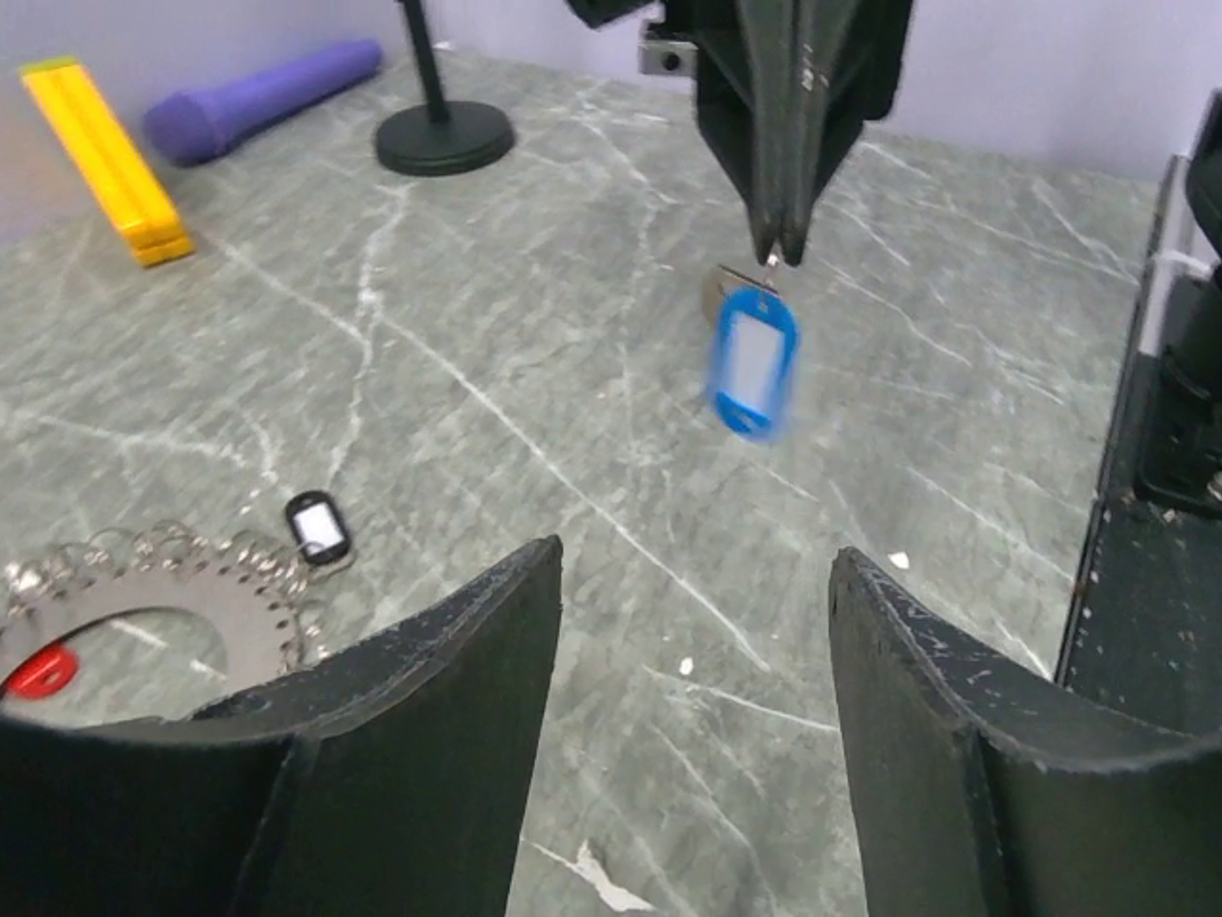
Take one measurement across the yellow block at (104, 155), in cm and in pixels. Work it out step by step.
Physical size ≈ 14.5 cm
Opposite edges: (44, 61), (171, 259)
Apparent size = √((171 − 44)² + (259 − 61)²) = 235 px
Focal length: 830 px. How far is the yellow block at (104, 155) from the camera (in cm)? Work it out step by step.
Distance = focal length × physical size / apparent size = 830 × 14.5 / 235 = 51.2 cm
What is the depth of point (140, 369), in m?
0.462
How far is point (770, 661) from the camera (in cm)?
33.0
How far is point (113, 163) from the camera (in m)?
0.518
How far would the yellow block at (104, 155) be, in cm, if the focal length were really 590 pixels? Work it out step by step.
Distance = focal length × physical size / apparent size = 590 × 14.5 / 235 = 36.4 cm
